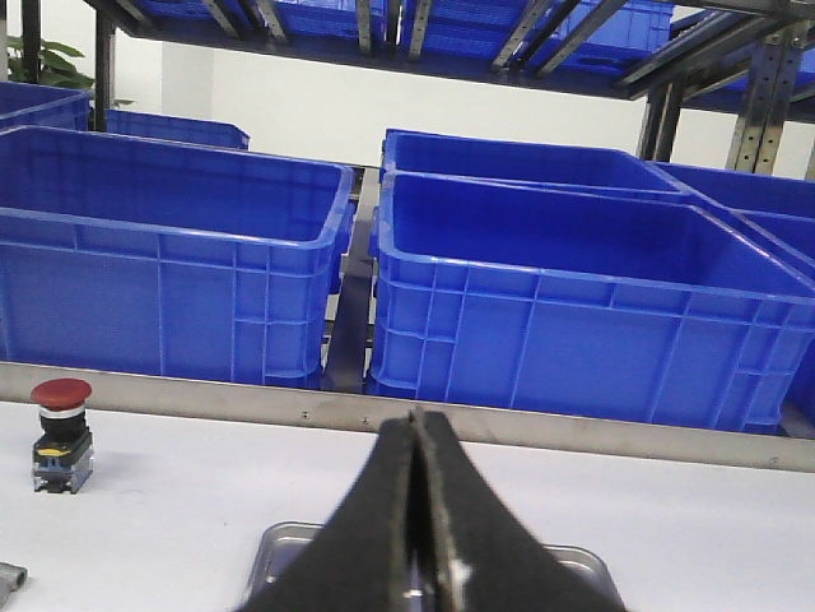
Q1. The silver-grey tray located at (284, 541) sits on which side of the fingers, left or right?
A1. left

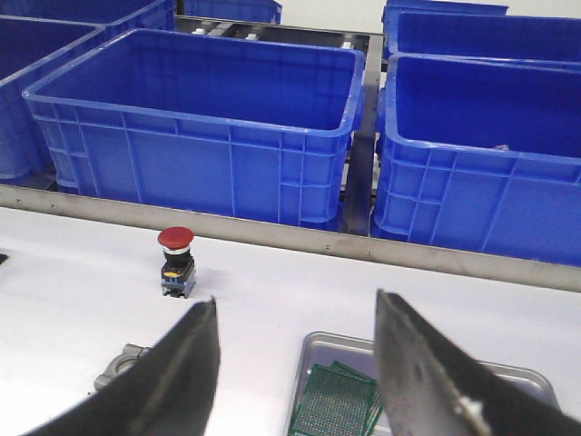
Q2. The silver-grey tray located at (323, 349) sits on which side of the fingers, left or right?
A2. right

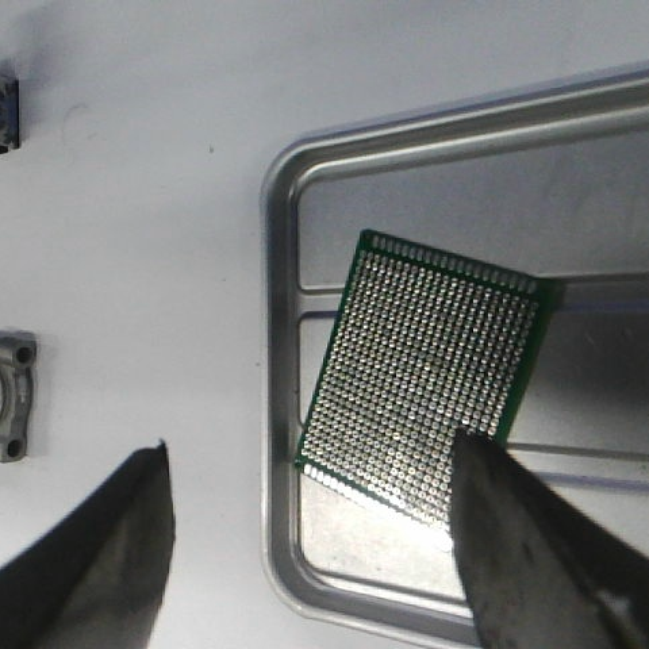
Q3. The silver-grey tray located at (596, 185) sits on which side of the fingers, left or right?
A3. right

